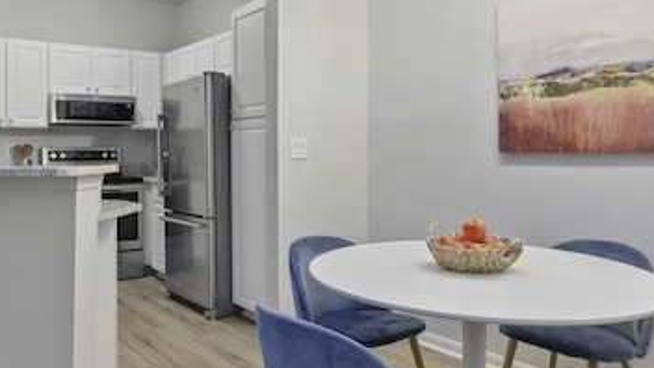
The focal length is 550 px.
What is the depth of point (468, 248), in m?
1.67
